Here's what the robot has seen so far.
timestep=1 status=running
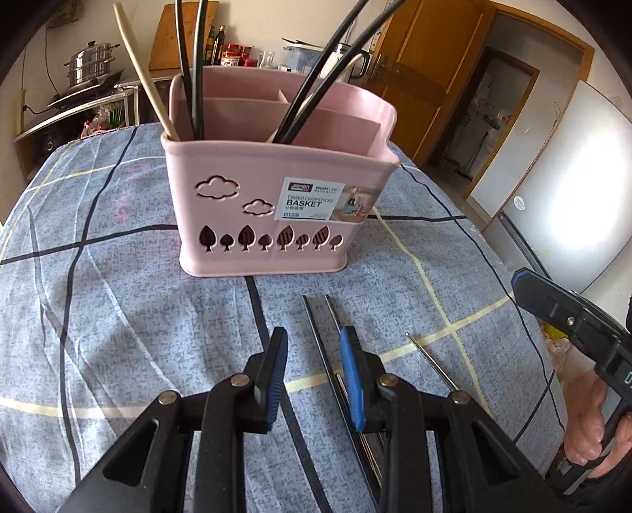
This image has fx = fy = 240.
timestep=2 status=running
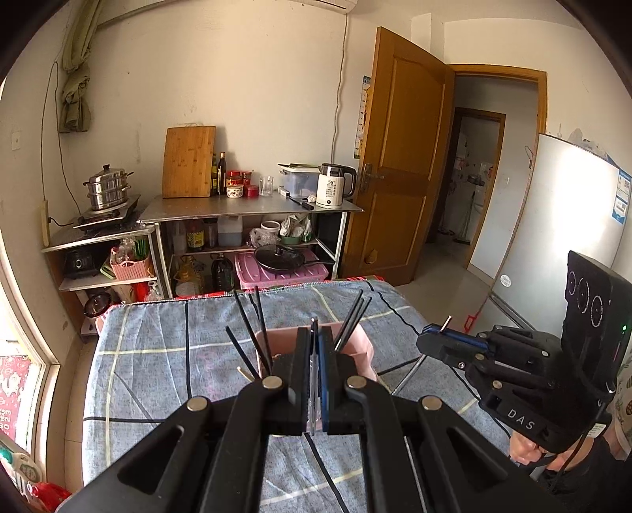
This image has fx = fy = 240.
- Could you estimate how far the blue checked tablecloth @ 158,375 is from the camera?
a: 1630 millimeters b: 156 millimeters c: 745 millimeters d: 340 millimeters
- d
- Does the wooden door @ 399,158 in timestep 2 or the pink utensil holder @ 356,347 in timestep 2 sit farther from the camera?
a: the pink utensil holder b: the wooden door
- b
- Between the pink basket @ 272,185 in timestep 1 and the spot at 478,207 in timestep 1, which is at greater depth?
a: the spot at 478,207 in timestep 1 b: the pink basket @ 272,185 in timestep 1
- a
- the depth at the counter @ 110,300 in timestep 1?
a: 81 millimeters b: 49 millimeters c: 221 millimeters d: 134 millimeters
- d
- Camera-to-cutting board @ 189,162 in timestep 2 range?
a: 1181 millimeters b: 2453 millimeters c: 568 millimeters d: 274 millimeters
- a
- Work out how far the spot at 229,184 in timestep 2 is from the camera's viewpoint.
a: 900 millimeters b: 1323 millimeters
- b
